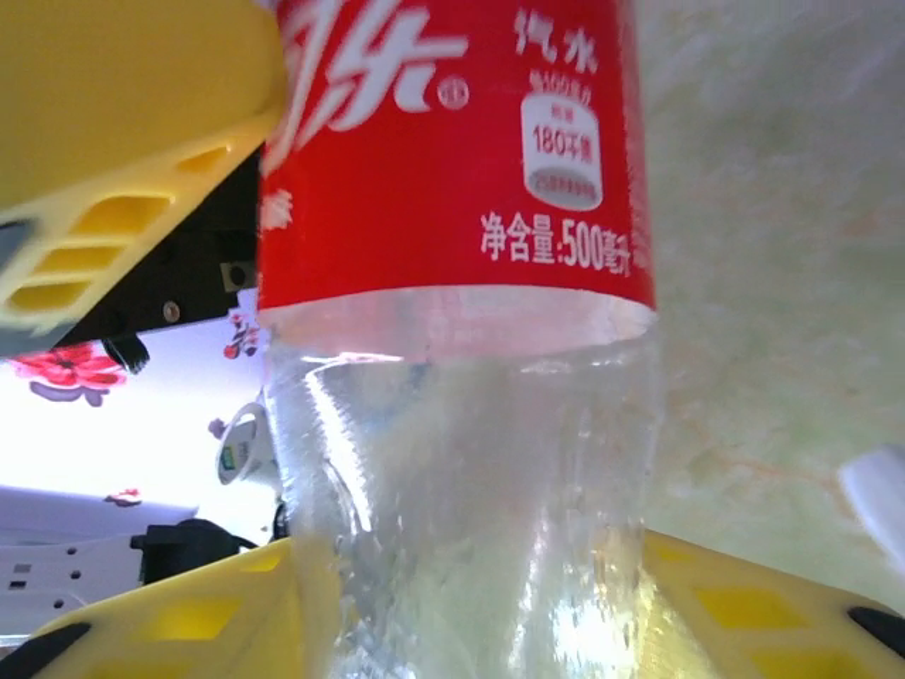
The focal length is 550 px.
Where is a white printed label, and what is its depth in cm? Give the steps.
Pixel: (560, 130)
Edge pixels: (559, 95), (564, 208)
Apparent size = √((564 - 559)² + (208 - 95)²) = 113 px
Physical size ≈ 1.4 cm
Distance = focal length · physical size / apparent size = 550 · 1.4 / 113 = 6.8 cm
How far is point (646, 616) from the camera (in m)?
0.072
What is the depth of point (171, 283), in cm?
14.1
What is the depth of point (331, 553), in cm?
7.0
